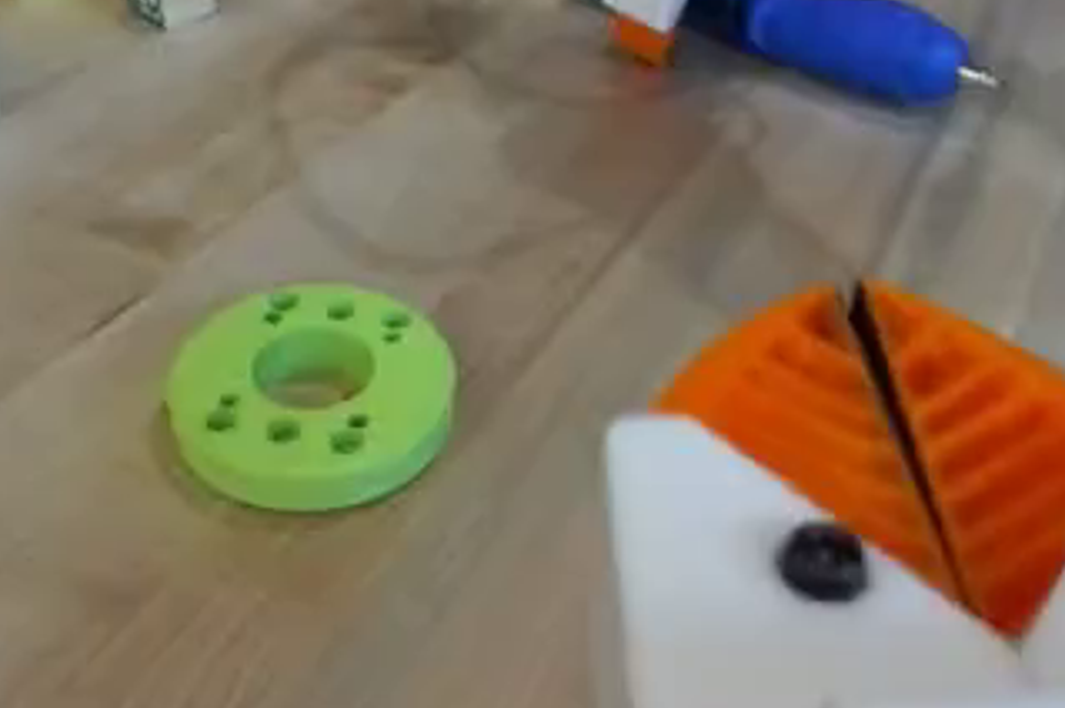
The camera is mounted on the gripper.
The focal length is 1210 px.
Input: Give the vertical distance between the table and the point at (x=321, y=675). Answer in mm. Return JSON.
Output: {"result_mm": 0}
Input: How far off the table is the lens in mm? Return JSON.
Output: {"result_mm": 282}
